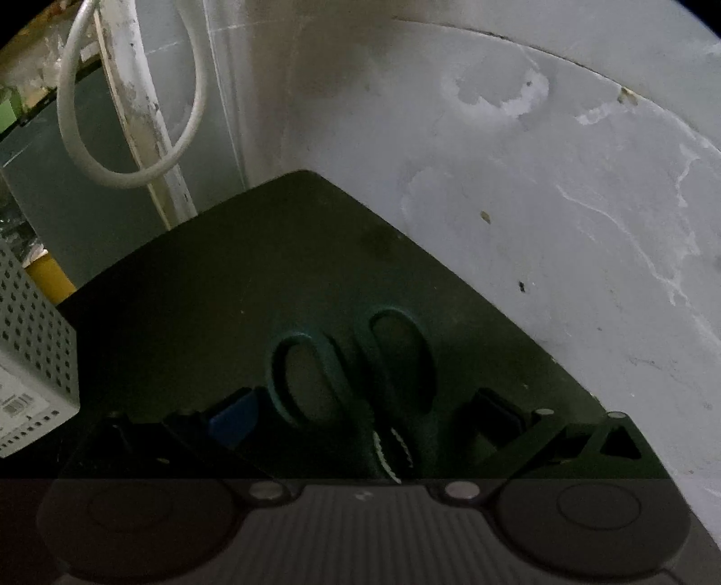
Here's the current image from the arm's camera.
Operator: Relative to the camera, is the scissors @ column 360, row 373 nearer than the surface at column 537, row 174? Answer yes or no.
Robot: No
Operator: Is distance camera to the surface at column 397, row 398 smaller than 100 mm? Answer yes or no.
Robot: No
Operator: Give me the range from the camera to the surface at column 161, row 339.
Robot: 17.6 cm
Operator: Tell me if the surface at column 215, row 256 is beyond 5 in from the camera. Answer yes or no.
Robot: Yes
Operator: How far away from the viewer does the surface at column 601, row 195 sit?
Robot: 10.2 cm
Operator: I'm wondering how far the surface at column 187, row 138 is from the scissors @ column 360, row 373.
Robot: 35.7 cm
